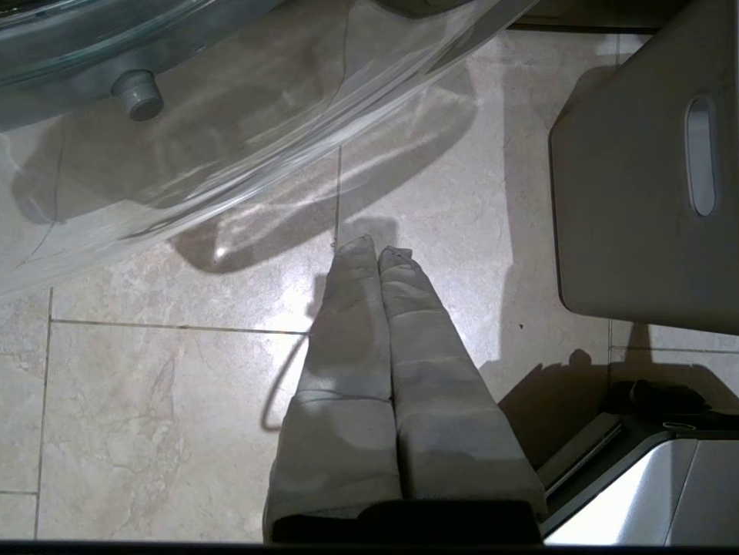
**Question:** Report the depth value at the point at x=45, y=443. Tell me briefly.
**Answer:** About 58.4 cm.

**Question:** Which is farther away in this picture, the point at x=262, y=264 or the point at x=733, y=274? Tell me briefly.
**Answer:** The point at x=262, y=264 is farther.

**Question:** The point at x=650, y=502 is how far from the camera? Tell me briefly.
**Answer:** Roughly 36.6 cm from the viewpoint.

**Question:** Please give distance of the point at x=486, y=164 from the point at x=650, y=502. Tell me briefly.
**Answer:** I get 40.5 cm.

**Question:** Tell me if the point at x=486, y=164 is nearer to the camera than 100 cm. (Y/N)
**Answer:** Y

